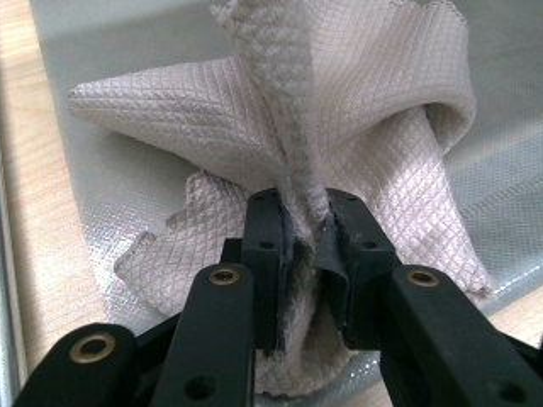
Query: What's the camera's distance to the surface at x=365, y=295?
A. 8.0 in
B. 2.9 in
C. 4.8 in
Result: B.
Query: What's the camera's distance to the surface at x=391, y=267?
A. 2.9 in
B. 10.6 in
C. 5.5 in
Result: A.
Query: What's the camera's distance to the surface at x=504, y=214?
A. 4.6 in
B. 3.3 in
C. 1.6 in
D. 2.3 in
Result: A.
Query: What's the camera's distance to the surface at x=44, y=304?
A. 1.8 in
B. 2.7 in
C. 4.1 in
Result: C.
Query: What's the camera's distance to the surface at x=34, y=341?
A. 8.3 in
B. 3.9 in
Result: B.
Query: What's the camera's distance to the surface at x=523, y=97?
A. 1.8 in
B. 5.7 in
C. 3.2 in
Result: B.
